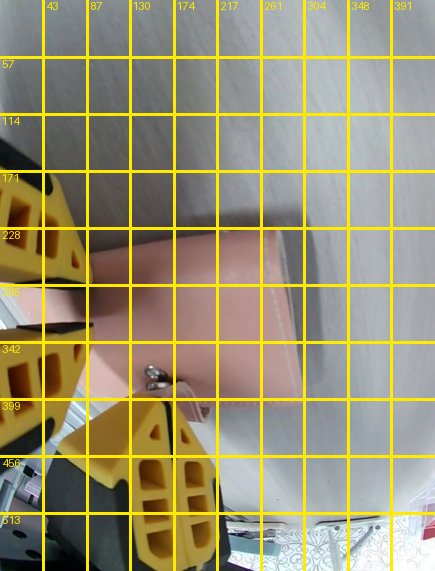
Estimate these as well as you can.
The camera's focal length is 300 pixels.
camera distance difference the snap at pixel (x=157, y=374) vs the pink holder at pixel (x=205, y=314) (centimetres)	2.3
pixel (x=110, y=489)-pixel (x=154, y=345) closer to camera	pixel (x=110, y=489)
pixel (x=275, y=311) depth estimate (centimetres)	8.1
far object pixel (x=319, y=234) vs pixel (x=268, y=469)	pixel (x=268, y=469)
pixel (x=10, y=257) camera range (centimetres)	4.8
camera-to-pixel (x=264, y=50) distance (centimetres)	5.2
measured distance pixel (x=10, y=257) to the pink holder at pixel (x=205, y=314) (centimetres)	5.5
